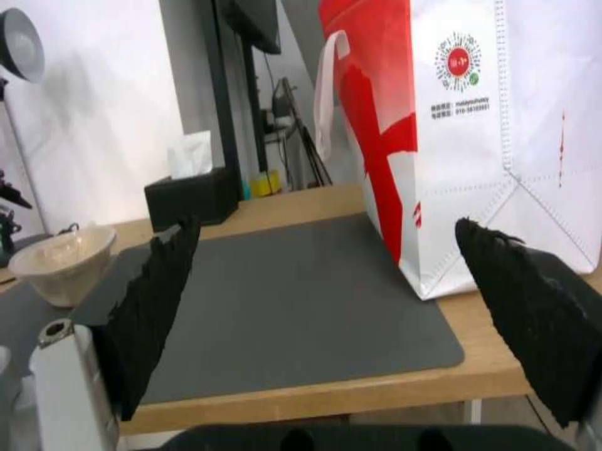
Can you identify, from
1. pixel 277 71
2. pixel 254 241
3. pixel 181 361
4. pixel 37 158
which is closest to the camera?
pixel 181 361

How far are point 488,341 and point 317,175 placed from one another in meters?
3.007

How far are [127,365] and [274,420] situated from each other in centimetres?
25.7

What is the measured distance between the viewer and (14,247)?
0.819m

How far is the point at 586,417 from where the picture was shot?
75 millimetres

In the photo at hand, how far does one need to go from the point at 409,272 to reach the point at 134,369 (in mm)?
337

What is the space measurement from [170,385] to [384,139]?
0.316 m

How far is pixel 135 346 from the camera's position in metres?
0.081

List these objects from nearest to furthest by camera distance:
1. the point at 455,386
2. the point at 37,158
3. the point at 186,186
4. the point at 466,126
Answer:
the point at 455,386 → the point at 466,126 → the point at 186,186 → the point at 37,158

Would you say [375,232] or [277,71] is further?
[277,71]

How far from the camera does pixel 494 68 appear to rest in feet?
1.014

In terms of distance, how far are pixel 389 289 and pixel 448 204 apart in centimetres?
11.5

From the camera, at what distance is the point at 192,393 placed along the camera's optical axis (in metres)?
0.316

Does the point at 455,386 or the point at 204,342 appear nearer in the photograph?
the point at 455,386

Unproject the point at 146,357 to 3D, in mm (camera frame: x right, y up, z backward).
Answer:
(-44, -28, -85)

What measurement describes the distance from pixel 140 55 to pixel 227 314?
741mm

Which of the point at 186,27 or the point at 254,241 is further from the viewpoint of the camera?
the point at 186,27

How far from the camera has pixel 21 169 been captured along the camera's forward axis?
3.110 feet

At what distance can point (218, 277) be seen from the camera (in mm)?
517

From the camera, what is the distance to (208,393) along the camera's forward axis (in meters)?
0.310

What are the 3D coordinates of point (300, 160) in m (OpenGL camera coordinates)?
(-0.020, 0.517, -3.256)

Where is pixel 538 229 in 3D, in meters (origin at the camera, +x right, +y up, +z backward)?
(0.265, -0.004, -0.337)

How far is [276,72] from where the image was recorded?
2930mm
